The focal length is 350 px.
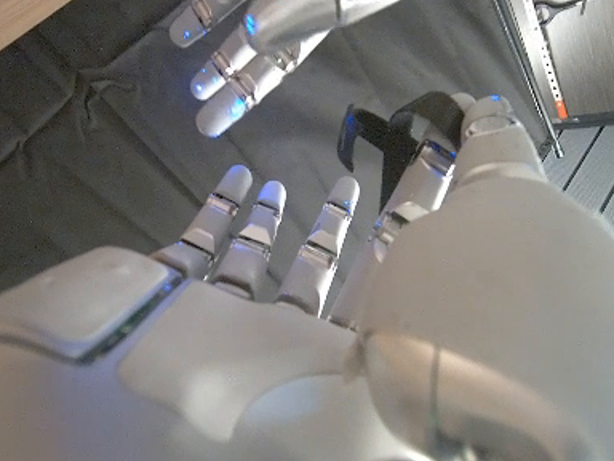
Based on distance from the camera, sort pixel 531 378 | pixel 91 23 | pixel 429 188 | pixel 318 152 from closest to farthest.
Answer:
pixel 531 378, pixel 429 188, pixel 91 23, pixel 318 152

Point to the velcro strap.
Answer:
[392, 128]

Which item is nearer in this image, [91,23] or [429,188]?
[429,188]

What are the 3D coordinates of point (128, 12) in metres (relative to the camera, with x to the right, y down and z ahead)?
(-0.259, -0.293, 0.519)

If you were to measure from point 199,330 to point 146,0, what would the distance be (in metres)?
0.607

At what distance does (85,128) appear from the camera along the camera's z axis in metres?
0.516

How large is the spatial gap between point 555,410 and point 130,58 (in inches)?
24.35

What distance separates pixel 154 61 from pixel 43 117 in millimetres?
166

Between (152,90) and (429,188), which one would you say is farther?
(152,90)

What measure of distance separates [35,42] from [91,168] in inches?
6.43

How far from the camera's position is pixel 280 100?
0.624 metres

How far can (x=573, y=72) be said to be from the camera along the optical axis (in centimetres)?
159.9

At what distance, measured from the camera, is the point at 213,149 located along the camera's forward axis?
23.27 inches

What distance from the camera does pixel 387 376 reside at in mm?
55

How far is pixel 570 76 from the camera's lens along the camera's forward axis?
5.310ft

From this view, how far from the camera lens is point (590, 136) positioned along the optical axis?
1.608 meters

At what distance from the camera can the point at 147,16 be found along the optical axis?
0.529m

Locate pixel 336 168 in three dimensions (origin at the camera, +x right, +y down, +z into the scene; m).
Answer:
(0.058, -0.111, 0.689)
